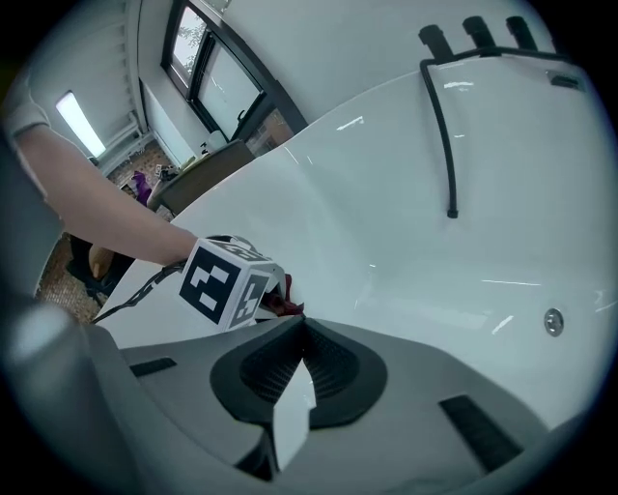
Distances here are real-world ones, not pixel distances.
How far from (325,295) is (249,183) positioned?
1.084 feet

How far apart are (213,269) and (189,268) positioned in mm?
26

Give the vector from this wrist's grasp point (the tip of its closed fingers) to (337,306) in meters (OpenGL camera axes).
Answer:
(0.087, -0.104, -0.247)

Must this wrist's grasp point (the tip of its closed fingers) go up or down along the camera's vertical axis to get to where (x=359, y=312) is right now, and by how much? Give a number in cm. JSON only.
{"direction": "down", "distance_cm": 12.2}

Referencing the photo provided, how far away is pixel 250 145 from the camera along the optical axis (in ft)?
3.888

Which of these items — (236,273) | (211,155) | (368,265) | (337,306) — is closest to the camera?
(236,273)

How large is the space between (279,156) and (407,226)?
0.382 m

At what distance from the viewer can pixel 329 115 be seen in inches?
10.63

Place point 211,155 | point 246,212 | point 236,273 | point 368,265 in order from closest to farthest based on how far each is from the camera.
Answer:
point 236,273 < point 246,212 < point 368,265 < point 211,155

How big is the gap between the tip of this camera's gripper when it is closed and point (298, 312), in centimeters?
17.2

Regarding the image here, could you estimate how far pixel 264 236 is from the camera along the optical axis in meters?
0.319

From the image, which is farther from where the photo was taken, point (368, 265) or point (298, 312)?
point (368, 265)

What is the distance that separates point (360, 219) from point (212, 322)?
37.5 centimetres

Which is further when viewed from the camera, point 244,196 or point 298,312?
point 244,196

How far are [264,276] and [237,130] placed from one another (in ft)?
4.870

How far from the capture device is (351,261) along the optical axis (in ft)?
1.301

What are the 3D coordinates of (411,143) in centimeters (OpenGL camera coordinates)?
(20.0, 19.3, -20.8)

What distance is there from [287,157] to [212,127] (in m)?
1.542

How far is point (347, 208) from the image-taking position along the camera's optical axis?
0.379 meters

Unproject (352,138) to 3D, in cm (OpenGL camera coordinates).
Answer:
(10.3, 23.6, -27.3)

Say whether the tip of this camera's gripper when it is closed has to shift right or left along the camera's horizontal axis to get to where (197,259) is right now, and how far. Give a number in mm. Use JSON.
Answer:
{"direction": "left", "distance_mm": 85}

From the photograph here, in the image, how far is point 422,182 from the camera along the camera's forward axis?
23.6cm

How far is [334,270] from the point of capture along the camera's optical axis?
37.5cm

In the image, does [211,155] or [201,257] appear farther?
[211,155]

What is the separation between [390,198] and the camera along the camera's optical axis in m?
0.297

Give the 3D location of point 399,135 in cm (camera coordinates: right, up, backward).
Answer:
(17.8, 21.0, -21.4)

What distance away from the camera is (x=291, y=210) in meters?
0.359
